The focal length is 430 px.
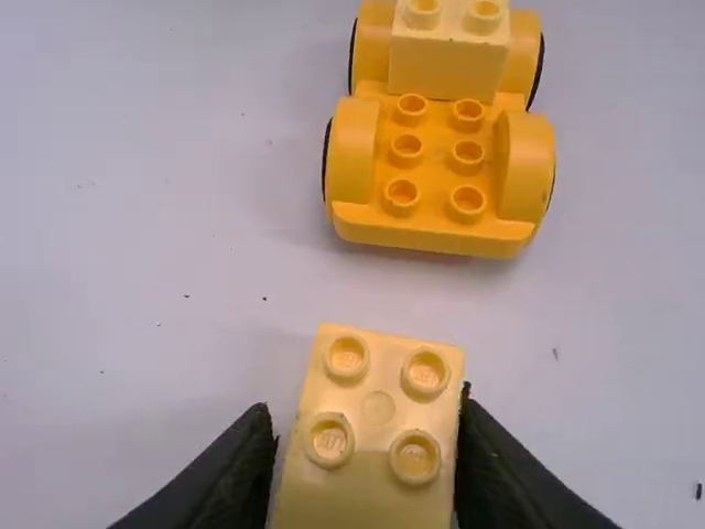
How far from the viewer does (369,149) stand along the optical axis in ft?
0.35

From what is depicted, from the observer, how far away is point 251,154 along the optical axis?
14.4 centimetres

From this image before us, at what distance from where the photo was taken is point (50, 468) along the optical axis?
9.8 cm

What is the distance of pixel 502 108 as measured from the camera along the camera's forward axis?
129 mm

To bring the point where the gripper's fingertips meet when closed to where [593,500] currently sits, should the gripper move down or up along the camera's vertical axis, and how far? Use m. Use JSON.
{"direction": "down", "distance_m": 0.018}

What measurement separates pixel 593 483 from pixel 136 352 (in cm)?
11.6

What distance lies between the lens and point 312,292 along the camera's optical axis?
0.12 meters

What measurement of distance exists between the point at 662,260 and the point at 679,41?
0.368 feet

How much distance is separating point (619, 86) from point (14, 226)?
21.5 centimetres

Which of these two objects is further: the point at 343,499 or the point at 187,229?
the point at 187,229

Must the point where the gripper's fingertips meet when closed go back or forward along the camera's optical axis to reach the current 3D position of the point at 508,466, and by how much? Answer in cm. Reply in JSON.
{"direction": "back", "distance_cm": 3.0}

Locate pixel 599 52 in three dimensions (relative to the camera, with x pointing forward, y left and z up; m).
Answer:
(0.172, -0.096, 0.088)

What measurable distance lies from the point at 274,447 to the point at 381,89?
10.5 centimetres

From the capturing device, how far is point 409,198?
11.2 centimetres

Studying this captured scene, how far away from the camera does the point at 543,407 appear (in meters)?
0.11

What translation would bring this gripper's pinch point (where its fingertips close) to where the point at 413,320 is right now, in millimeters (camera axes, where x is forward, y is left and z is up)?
(22, -13, 21)

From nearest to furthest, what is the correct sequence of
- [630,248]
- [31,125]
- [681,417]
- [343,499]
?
[343,499]
[681,417]
[630,248]
[31,125]

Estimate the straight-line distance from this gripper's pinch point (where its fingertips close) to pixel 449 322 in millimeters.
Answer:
37

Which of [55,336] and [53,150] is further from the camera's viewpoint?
[53,150]

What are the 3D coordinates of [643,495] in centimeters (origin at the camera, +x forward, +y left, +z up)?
(9.7, -6.4, -5.1)

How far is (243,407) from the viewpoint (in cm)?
10.5

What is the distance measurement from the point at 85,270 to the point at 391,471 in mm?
102

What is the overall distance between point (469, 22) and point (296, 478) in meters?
0.12

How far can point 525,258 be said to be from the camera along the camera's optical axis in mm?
126

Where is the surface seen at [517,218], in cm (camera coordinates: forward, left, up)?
(10.8, -3.9, 1.3)

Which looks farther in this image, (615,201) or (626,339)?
(615,201)

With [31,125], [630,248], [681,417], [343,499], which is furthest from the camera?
[31,125]
